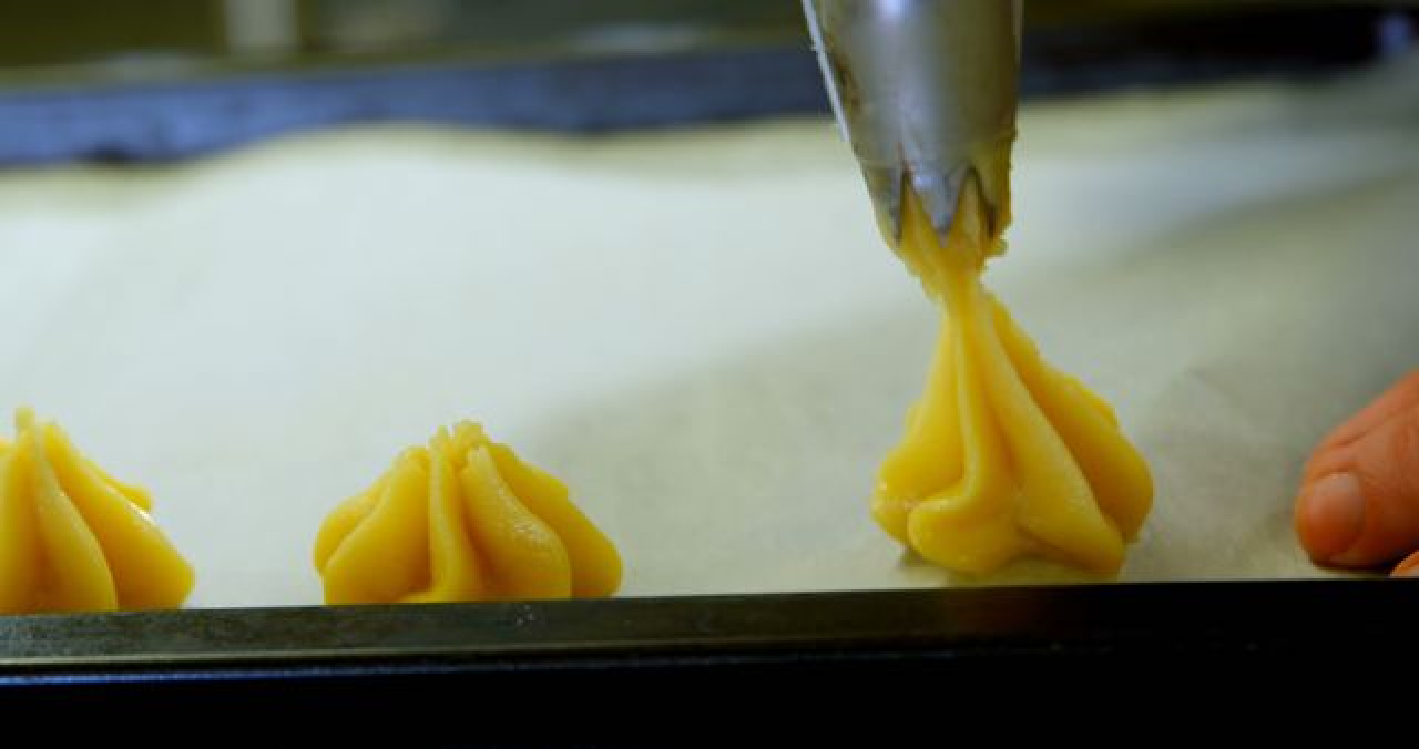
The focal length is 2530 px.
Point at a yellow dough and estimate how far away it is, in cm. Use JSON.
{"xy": [1001, 431], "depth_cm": 35.9}
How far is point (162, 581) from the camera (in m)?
0.363
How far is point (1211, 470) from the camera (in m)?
0.385
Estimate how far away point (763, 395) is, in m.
0.432
